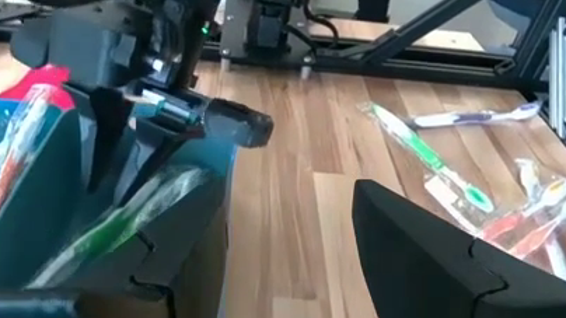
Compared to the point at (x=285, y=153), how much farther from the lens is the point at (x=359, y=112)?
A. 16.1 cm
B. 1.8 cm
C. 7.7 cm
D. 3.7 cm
C
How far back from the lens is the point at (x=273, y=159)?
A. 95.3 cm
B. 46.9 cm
B
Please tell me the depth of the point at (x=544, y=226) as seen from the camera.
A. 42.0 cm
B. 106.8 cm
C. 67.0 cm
A
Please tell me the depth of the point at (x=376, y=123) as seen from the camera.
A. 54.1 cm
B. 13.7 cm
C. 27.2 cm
A
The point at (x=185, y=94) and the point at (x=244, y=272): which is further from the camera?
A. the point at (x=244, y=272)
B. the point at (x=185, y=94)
A
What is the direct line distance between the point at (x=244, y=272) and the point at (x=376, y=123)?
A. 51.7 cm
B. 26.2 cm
B
